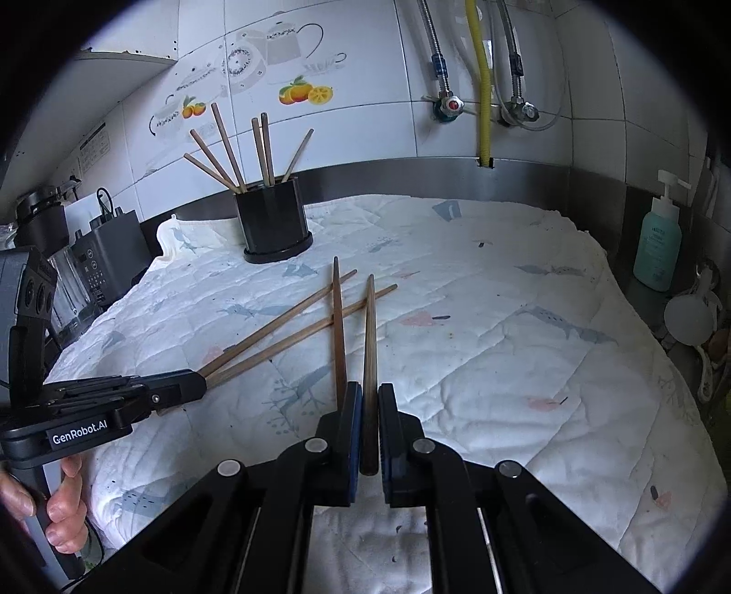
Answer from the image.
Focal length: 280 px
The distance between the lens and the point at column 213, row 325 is 23.4 centimetres.
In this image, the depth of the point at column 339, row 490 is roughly 6.4 centimetres.
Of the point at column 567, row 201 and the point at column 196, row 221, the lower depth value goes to the point at column 567, row 201.
